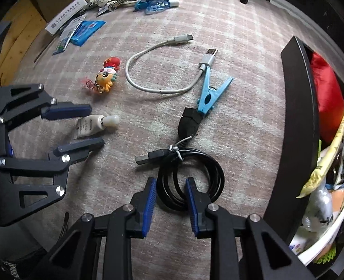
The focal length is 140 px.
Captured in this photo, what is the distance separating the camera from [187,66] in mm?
147

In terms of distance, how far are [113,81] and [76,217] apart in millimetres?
184

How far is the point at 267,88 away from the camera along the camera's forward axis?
135 mm

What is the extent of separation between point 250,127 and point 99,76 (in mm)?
181

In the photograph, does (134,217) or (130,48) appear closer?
(134,217)

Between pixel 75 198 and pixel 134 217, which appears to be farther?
pixel 75 198

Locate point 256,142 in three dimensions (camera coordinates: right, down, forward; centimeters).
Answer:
(8.8, 0.2, 12.8)

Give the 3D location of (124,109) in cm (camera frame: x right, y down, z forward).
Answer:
(-5.3, -3.4, 14.6)

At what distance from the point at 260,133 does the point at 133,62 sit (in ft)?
0.564

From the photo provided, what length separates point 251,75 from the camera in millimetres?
139

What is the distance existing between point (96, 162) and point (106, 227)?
9.6 cm

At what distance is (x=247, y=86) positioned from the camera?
13.7 cm

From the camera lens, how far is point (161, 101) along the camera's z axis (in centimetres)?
14.4

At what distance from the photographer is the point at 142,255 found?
0.401 ft

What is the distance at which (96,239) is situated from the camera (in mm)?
59

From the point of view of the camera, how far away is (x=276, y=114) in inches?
5.09

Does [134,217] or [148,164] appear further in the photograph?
[148,164]
